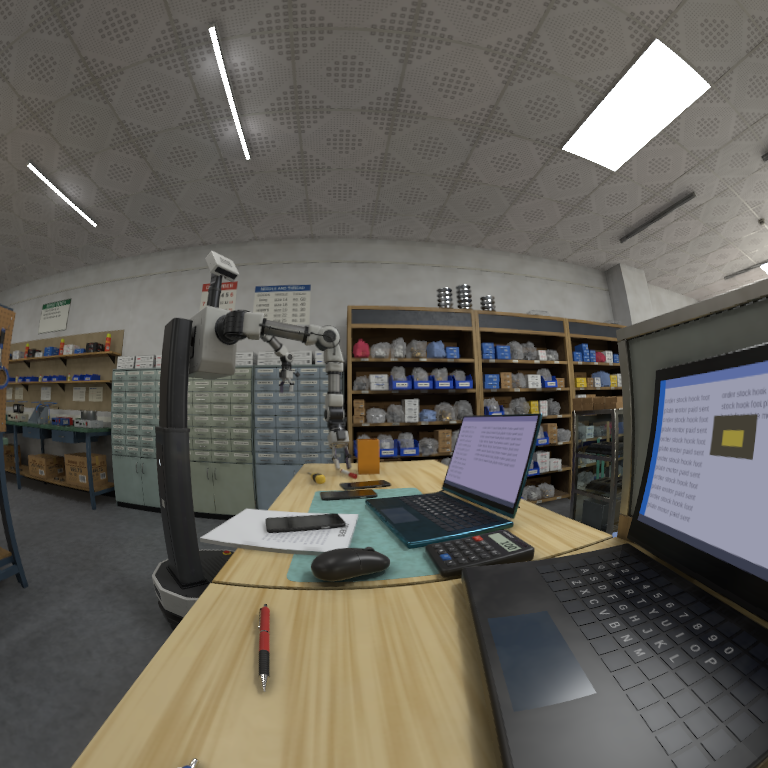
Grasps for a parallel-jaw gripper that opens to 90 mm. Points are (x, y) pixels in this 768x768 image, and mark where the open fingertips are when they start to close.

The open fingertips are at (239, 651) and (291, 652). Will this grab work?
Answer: Yes

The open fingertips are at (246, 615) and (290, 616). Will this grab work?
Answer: No

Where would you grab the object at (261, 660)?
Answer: [[249, 644], [281, 643]]

